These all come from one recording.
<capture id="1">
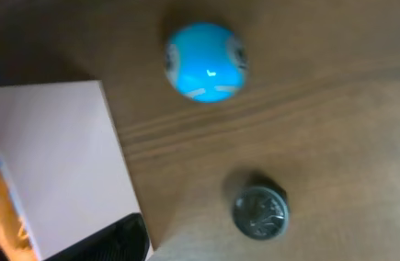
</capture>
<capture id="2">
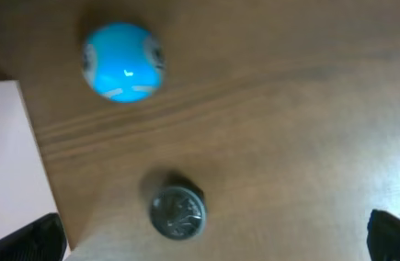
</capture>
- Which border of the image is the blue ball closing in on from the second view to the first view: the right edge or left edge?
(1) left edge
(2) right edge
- 2
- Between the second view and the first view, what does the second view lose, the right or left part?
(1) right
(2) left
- 2
